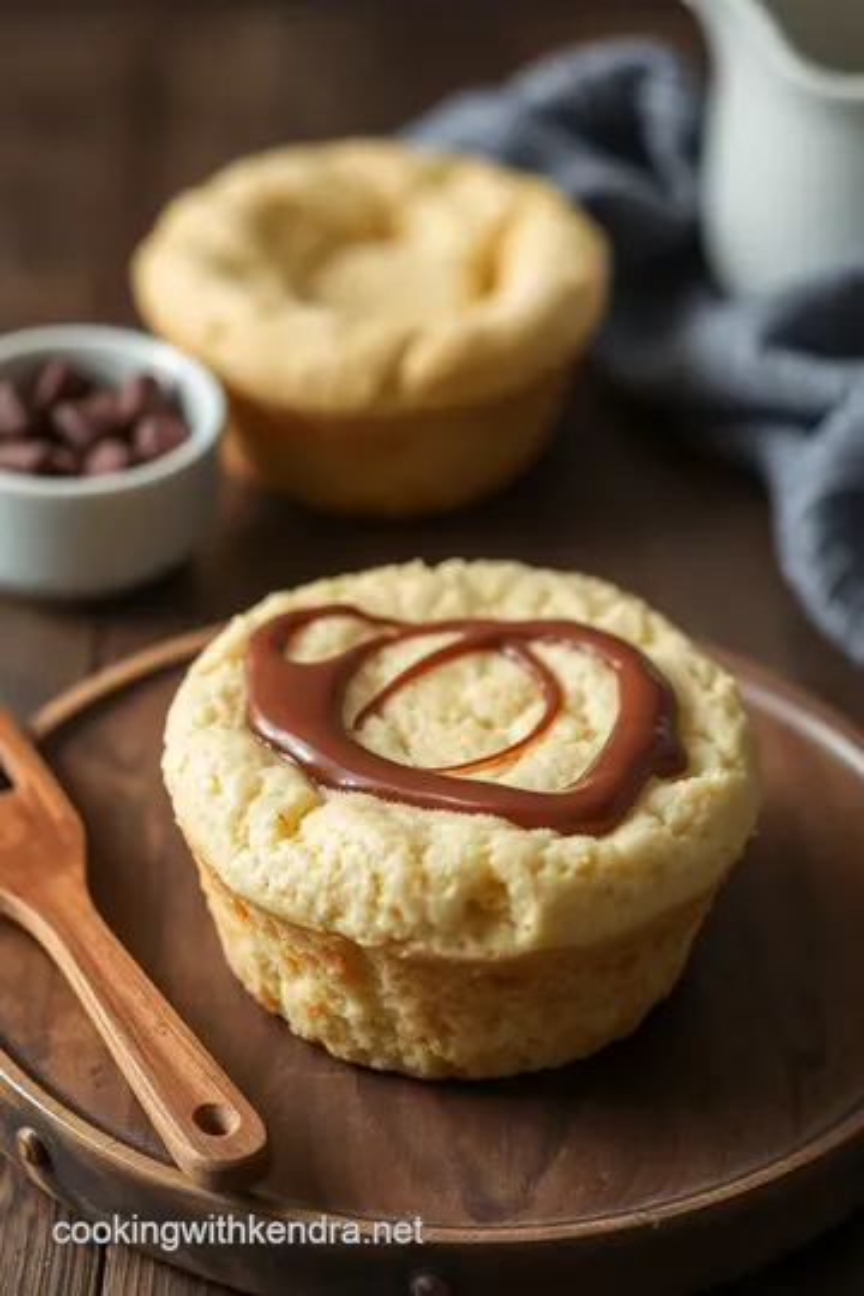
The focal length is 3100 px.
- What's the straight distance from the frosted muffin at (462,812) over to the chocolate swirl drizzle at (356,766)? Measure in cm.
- 1.9 centimetres
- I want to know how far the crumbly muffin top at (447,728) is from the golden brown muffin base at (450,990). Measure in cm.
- 4.5 centimetres
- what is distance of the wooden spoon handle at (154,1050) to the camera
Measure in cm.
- 46.0 centimetres
